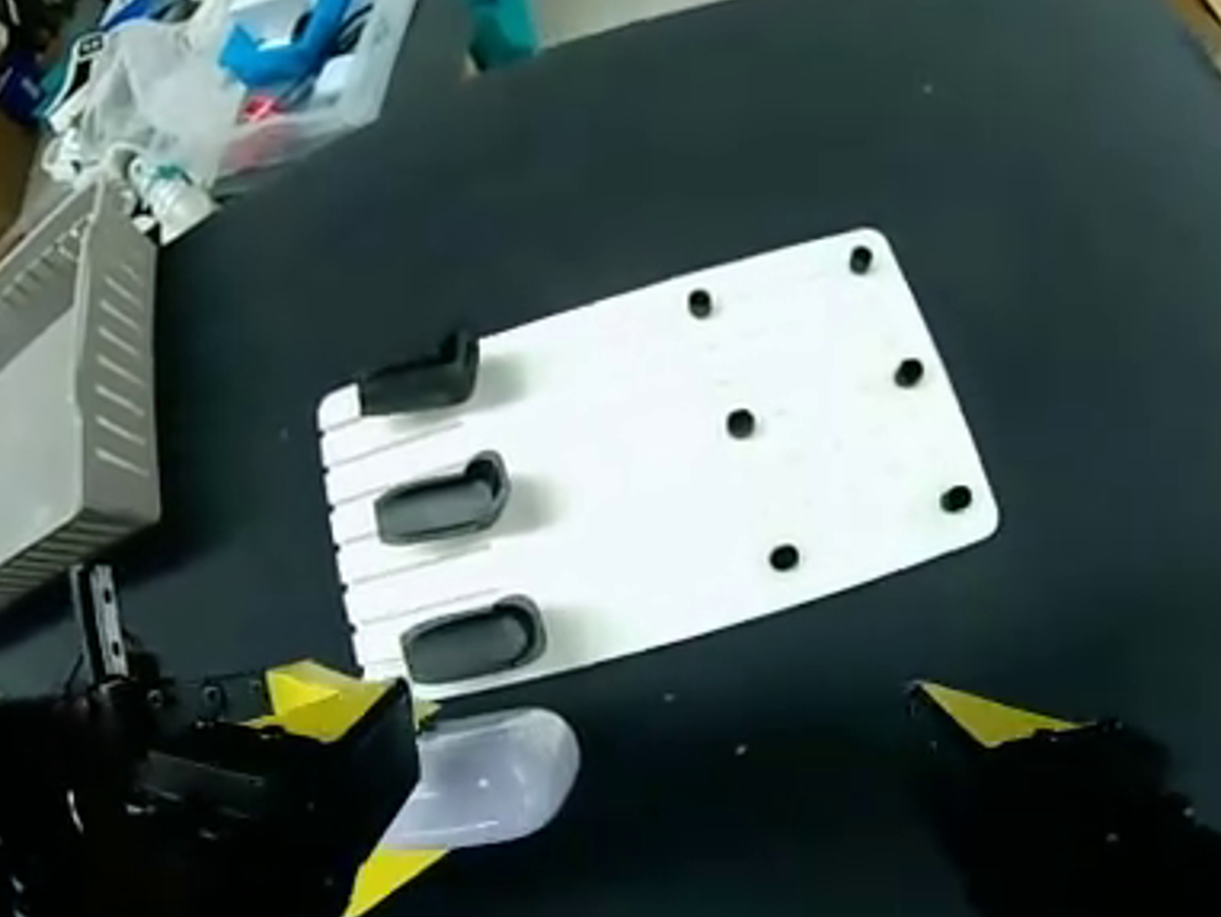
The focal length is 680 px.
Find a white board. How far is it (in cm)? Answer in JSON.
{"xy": [650, 519], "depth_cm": 28.9}
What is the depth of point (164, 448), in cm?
33.7
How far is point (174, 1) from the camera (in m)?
0.723
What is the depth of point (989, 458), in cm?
28.7
